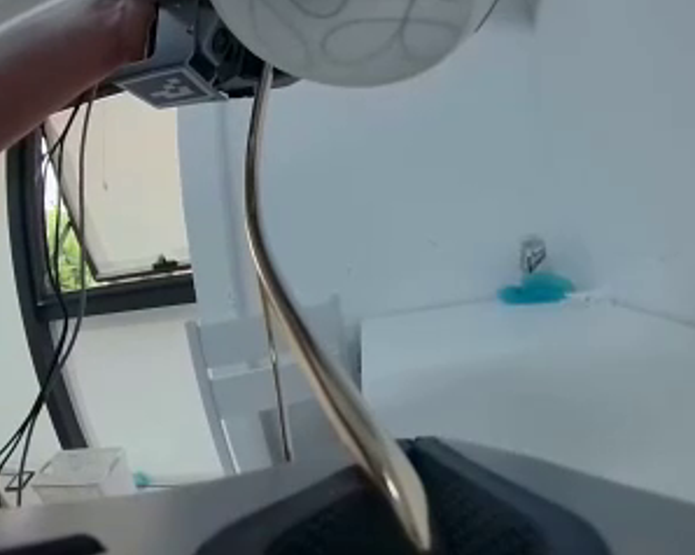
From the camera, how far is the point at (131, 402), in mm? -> 1276 millimetres, roughly.
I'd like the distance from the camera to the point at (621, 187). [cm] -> Close to 60.2 centimetres.
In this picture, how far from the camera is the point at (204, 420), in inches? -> It's about 49.8 inches away.
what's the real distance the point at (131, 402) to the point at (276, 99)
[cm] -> About 122.0 centimetres apart.
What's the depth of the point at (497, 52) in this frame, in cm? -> It's about 83.0 centimetres away.
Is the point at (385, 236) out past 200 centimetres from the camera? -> no
